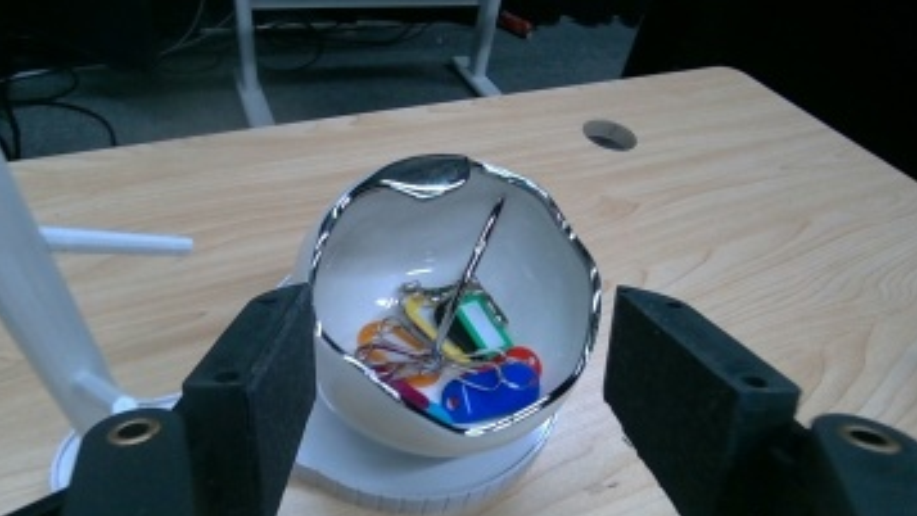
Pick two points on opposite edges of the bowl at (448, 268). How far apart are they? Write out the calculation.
Real size ≈ 12.2 cm
Edges: (418, 158), (486, 448)
Size in pixels = √((486 − 418)² + (448 − 158)²) = 298 px
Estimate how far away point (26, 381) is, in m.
0.28
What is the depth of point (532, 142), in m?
0.48
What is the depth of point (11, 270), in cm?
15.4
